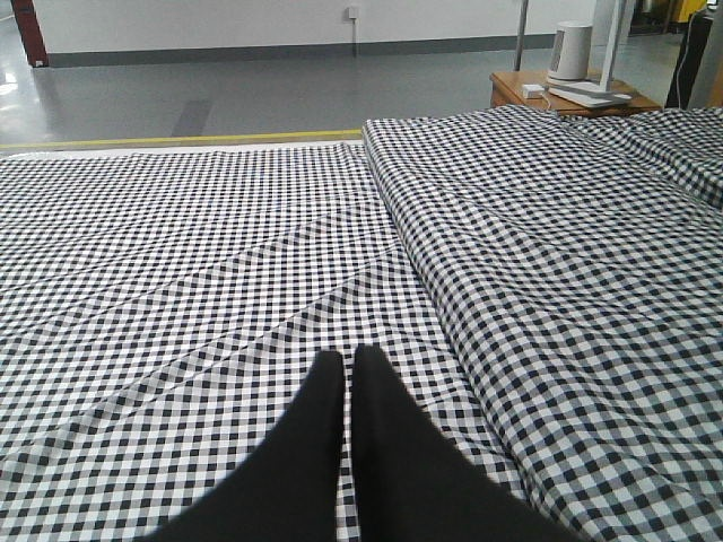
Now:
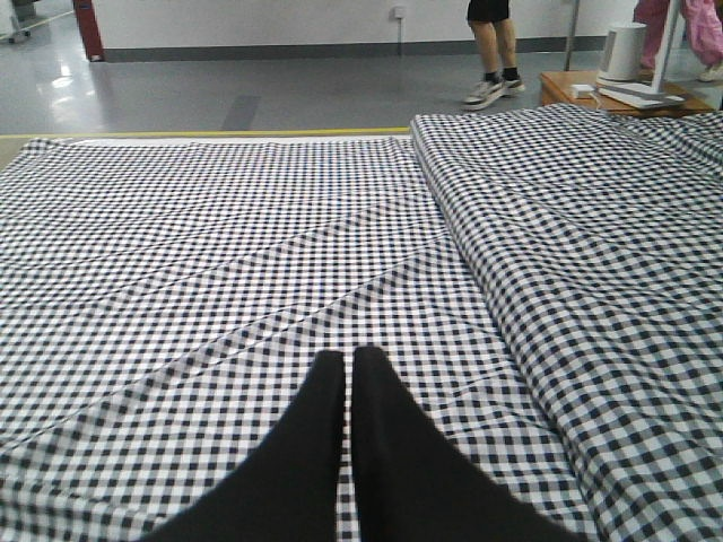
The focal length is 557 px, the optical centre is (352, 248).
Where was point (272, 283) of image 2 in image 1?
[215, 306]
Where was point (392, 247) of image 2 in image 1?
[343, 261]
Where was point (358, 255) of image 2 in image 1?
[307, 271]
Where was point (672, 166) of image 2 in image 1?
[621, 167]
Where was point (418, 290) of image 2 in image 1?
[370, 307]
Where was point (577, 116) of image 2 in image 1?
[528, 118]
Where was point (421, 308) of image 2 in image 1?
[373, 327]
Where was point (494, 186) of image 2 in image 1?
[445, 194]
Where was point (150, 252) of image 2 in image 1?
[83, 276]
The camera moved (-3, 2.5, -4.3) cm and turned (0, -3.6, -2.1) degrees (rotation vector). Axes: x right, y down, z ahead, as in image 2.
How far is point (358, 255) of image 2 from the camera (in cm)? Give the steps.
Same point in image 1: (307, 271)
Lens distortion: small
Without the rotation = (307, 271) rotated by (0, 3.6, 2.1) degrees = (341, 270)
Parallax in x = 341 - 358 = -17 px
Pixels from centre = 341 - 352 = -11 px
Depth = (focal length · move right - pixels from centre · move ahead) / parallax = (557 · (-3) - (-11) · (-4.3)) / (-17) = (-1671 - 47.3) / (-17) = -1718.3 / (-17) = 101.1 cm
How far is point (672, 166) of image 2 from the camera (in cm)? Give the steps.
Same point in image 1: (621, 167)
Lens distortion: small
Without the rotation = (621, 167) rotated by (0, 3.6, 2.1) degrees = (668, 175)
Parallax in y = 175 - 166 = 9 px, too small to triangulate
Depth ≈ 108.3 cm
